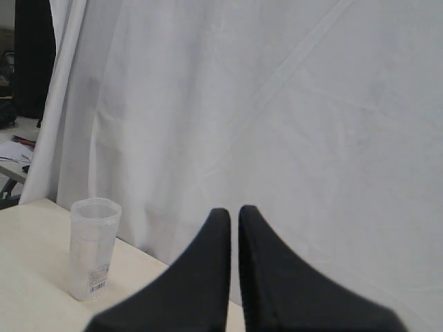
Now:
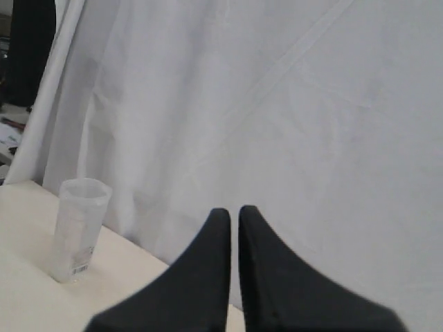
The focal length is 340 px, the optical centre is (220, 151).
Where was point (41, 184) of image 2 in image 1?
[55, 201]
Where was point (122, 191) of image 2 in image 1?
[133, 205]
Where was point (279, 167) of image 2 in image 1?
[285, 174]
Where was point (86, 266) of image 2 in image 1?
[103, 283]
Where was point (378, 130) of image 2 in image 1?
[382, 132]
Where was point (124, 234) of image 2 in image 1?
[138, 246]
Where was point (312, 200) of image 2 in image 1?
[321, 205]
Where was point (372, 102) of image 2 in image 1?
[374, 103]
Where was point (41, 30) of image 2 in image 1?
[44, 47]
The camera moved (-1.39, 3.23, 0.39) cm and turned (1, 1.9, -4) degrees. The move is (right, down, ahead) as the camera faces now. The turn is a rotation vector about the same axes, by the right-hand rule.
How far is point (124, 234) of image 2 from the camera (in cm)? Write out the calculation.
Same point in image 1: (138, 246)
Lens distortion: small
With the camera's turn undone = (138, 246) rotated by (-1, -1.9, 4) degrees = (119, 247)
Disparity in y = 247 - 234 = 13 px
Pixels from centre = 247 - 151 = 96 px
Depth = (focal length * move down - pixels from centre * move ahead) / disparity = (340 * 3.23 - 96 * 0.39) / 13 = (1098.2 - 37.44) / 13 = 1060.76 / 13 = 81.6 cm
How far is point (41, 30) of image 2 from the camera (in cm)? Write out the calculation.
Same point in image 1: (44, 47)
Lens distortion: small
With the camera's turn undone = (44, 47) rotated by (-1, -1.9, 4) degrees = (38, 39)
Disparity in y = 39 - 30 = 9 px, too small to triangulate
Estimated depth ≈ 119.4 cm
